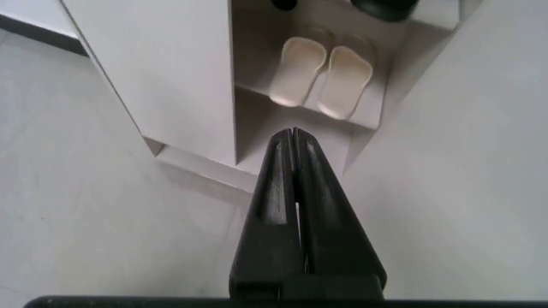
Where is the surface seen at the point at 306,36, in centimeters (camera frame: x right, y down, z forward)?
(7.4, -25.0, 59.4)

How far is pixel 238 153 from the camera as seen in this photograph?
76.2 cm

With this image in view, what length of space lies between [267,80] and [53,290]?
2.638 feet

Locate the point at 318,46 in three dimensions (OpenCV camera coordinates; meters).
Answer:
(0.097, -0.222, 0.579)

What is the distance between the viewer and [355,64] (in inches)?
22.09

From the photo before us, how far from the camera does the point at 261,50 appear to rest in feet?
1.996

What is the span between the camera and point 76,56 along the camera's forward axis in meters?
1.057

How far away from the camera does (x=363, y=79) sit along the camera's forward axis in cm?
55.7

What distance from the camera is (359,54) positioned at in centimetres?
56.9

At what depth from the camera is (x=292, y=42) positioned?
582mm

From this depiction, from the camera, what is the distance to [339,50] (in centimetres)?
56.7
